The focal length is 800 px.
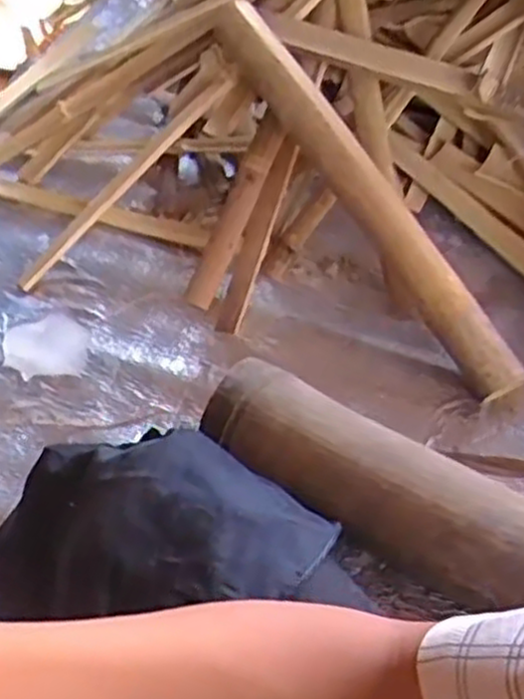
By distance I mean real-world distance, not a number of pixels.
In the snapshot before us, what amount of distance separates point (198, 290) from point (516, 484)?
0.435m

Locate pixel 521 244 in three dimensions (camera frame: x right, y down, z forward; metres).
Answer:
(0.294, -0.118, 0.934)

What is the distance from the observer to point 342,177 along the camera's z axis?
2.789ft

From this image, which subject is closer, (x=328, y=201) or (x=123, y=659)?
(x=123, y=659)

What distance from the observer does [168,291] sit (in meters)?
0.952

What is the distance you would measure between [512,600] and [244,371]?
0.305 metres

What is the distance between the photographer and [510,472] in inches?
30.24

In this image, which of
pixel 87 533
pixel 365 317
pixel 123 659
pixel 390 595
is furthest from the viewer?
pixel 365 317

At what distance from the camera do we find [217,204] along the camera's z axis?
1058 millimetres

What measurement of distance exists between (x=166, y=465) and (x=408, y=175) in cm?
54.2

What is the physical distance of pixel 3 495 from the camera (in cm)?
79.2

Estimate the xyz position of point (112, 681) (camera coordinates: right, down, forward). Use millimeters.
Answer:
(-60, 134, 314)

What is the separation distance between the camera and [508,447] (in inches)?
30.69

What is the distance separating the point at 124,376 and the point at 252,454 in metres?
0.221

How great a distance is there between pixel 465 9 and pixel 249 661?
85.7 centimetres

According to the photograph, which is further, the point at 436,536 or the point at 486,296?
the point at 486,296

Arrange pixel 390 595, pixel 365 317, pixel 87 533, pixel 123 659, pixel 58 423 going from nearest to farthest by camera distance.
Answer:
1. pixel 123 659
2. pixel 87 533
3. pixel 390 595
4. pixel 58 423
5. pixel 365 317

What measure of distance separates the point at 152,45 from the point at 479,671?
890mm

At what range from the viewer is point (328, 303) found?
0.932 metres

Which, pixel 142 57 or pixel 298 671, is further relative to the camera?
pixel 142 57

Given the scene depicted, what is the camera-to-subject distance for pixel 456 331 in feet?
2.666

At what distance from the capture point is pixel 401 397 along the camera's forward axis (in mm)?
824

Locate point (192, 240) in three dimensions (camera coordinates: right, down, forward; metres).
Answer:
(-0.088, -0.136, 1.008)
